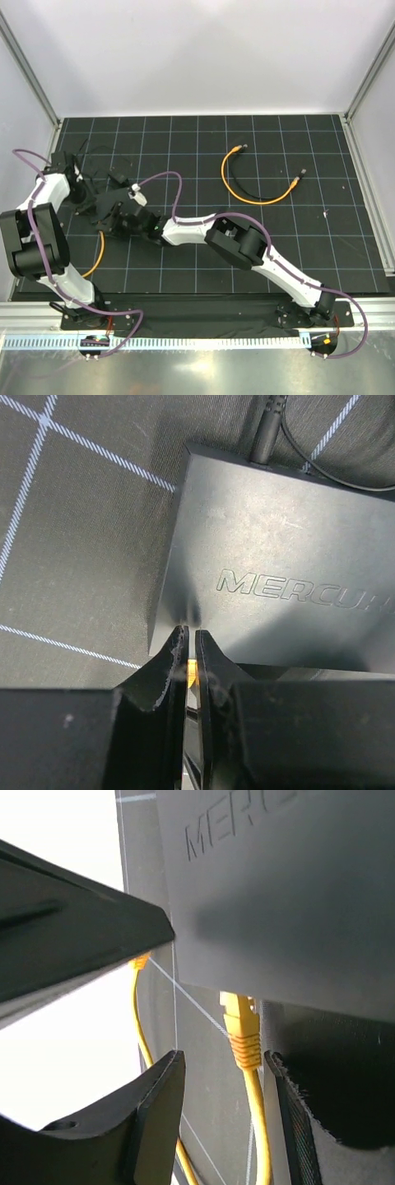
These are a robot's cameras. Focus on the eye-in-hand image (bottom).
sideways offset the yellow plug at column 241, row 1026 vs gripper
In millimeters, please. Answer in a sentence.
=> Lining my fingers up with the yellow plug at column 241, row 1026 takes a sideways move of 7 millimetres right.
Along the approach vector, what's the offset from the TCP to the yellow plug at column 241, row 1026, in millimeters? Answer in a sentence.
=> The forward distance from the fingertips along the tool axis to the yellow plug at column 241, row 1026 is 9 millimetres.
